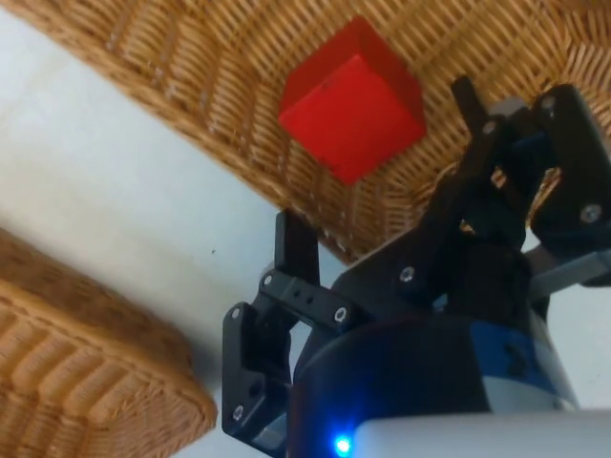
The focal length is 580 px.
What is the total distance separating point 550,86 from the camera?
0.992ft

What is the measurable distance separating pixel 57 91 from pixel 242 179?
12.9 cm

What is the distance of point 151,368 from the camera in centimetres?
39.0

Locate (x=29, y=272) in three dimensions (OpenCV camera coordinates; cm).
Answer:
(-18.2, 2.2, 38.4)

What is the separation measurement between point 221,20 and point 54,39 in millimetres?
80

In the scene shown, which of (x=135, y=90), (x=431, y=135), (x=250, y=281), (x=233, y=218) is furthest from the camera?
(x=250, y=281)

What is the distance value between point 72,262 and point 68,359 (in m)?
0.100

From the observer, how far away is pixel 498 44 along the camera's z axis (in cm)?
29.0

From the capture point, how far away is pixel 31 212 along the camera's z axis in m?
0.385

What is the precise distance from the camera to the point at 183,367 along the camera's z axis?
1.362 feet

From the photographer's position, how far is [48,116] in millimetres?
340

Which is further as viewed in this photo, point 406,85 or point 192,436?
point 192,436

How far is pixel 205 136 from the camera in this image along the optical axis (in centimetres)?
27.0

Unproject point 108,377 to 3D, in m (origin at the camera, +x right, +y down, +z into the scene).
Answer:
(-0.164, 0.114, 0.483)

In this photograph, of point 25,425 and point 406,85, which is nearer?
point 406,85

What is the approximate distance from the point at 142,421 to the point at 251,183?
11.47 inches

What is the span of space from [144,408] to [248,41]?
1.080 feet

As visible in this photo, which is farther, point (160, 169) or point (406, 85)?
point (160, 169)

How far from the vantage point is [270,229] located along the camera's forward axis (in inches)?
15.37

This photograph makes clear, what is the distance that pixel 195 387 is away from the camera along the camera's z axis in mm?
406

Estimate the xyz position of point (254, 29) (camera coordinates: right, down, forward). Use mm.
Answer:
(-26, -104, 290)

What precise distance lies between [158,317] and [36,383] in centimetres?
13.5

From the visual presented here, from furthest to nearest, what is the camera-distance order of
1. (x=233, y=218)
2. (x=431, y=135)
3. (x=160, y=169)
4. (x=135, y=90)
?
(x=233, y=218) > (x=160, y=169) > (x=431, y=135) > (x=135, y=90)
